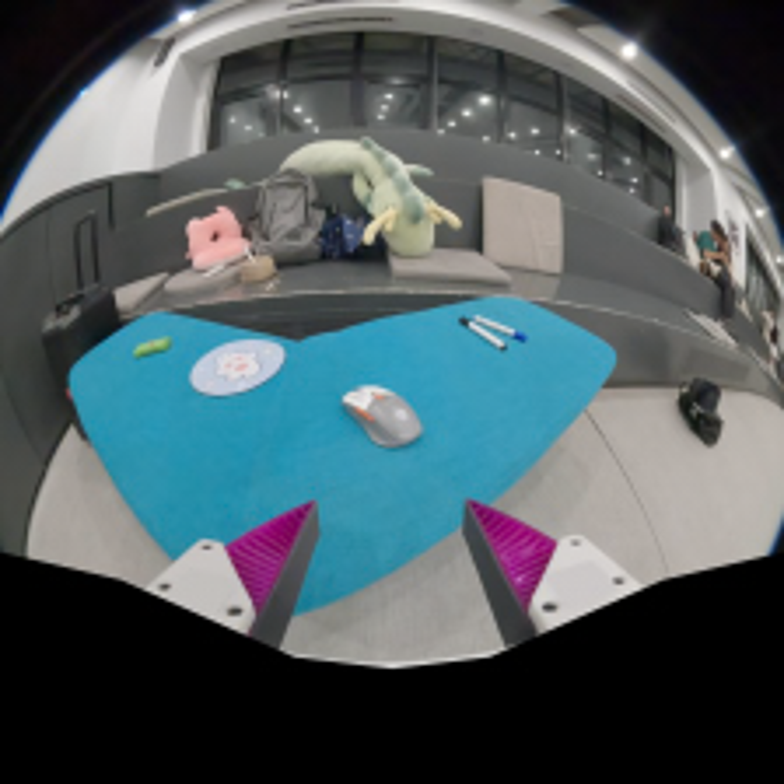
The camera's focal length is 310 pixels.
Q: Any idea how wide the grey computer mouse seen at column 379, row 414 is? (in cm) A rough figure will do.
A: 6 centimeters
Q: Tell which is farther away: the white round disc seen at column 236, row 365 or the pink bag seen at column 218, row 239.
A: the pink bag
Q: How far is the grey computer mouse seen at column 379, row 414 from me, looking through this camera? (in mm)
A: 395 millimeters
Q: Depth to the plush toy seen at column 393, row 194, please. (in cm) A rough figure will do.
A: 101 centimeters
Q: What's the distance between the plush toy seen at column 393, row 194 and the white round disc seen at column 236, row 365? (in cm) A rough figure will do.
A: 91 centimeters
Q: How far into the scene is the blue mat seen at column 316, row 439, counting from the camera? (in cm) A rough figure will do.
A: 40 centimeters
